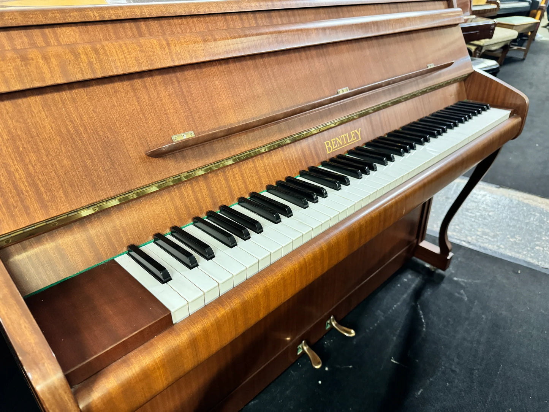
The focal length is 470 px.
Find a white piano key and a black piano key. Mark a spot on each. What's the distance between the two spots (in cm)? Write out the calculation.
White piano key: pixel (238, 254), depth ~ 70.6 cm
Black piano key: pixel (298, 190), depth ~ 85.9 cm
Gap across the image ~ 14.0 cm
Depth gap = 85.9 - 70.6 = 15.3 cm
Total distance = sqrt(gap across the image**2 + depth gap**2) = sqrt(14.0**2 + 15.3**2) = 20.7 cm
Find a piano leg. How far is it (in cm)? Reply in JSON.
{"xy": [445, 244], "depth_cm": 151.7}
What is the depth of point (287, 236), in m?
0.747
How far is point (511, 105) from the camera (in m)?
1.349
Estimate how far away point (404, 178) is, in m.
0.943
